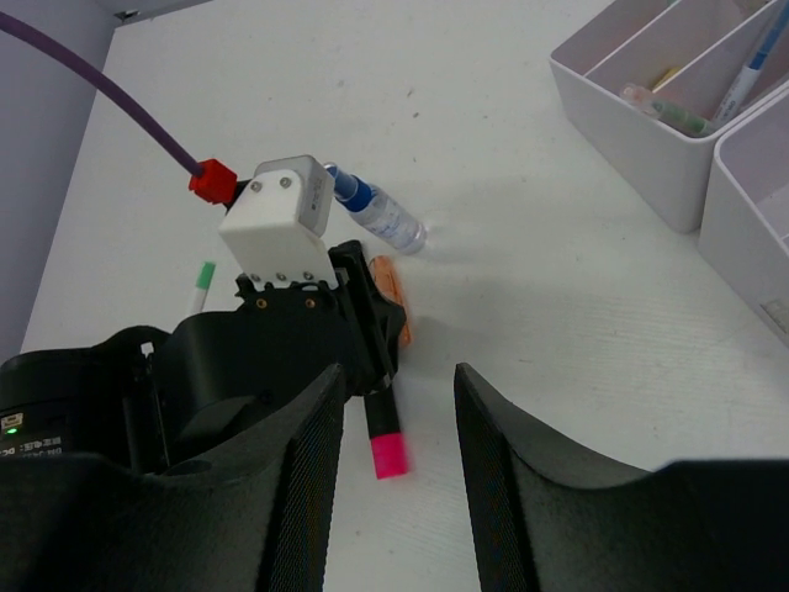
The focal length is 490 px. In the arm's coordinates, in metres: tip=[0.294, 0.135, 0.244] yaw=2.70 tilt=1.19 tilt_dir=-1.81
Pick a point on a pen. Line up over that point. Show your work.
Pen: at (748, 74)
Spot straight below the gripper: (552, 403)
Gap right in the image ≈ 0.135 m
Gap up in the image ≈ 0.164 m
Image right, in the arm's axes = (cos(yaw), sin(yaw)) = (cos(2.70), sin(2.70)) = (-0.904, 0.427)
Image up, in the arm's axes = (-sin(yaw), cos(yaw)) = (-0.427, -0.904)
Move = gap right × image right + gap up × image up = 0.135 × (-0.904, 0.427) + 0.164 × (-0.427, -0.904) = (-0.192, -0.091) m
New position = tip + move = (0.294, 0.135) + (-0.192, -0.091) = (0.102, 0.044) m
Length of the move = √((-0.192)² + (-0.091)²) = 0.212 m
Lined up before the move (within 0.02 m)? 0.212 ≥ 0.02, so no
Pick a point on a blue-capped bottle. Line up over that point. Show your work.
Blue-capped bottle: at (376, 212)
Spot straight below the gripper: (552, 403)
Gap right in the image ≈ -0.098 m
Gap up in the image ≈ 0.134 m
Image right, in the arm's axes = (cos(yaw), sin(yaw)) = (cos(2.70), sin(2.70)) = (-0.904, 0.427)
Image up, in the arm's axes = (-sin(yaw), cos(yaw)) = (-0.427, -0.904)
Move = gap right × image right + gap up × image up = -0.098 × (-0.904, 0.427) + 0.134 × (-0.427, -0.904) = (0.031, -0.163) m
New position = tip + move = (0.294, 0.135) + (0.031, -0.163) = (0.325, -0.028) m
Length of the move = √(0.031² + (-0.163)²) = 0.166 m
Lined up before the move (within 0.02 m)? 0.166 ≥ 0.02, so no
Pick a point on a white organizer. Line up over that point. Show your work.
White organizer: at (636, 40)
Spot straight below the gripper: (552, 403)
Gap right in the image ≈ 0.085 m
Gap up in the image ≈ 0.207 m
Image right, in the arm's axes = (cos(yaw), sin(yaw)) = (cos(2.70), sin(2.70)) = (-0.904, 0.427)
Image up, in the arm's axes = (-sin(yaw), cos(yaw)) = (-0.427, -0.904)
Move = gap right × image right + gap up × image up = 0.085 × (-0.904, 0.427) + 0.207 × (-0.427, -0.904) = (-0.165, -0.151) m
New position = tip + move = (0.294, 0.135) + (-0.165, -0.151) = (0.129, -0.016) m
Length of the move = √((-0.165)² + (-0.151)²) = 0.224 m
Lined up before the move (within 0.02 m)? 0.224 ≥ 0.02, so no
